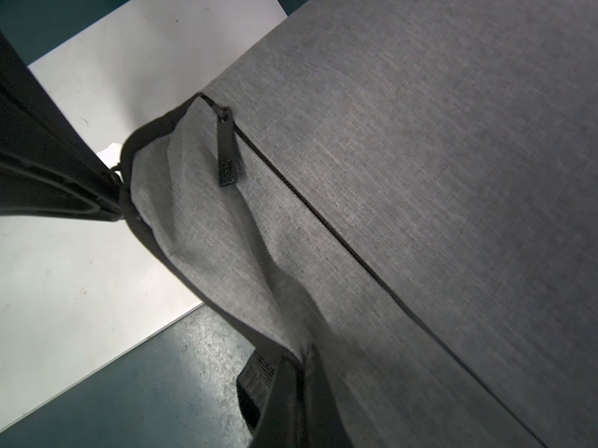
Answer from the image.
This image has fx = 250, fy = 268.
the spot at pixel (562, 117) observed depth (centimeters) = 12.4
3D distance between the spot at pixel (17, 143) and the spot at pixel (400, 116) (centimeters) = 14.8
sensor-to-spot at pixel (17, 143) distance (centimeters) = 7.3
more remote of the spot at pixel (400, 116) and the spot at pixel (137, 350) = spot at pixel (137, 350)
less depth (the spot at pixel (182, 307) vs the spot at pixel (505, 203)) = spot at pixel (505, 203)
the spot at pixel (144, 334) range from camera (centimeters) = 16.6
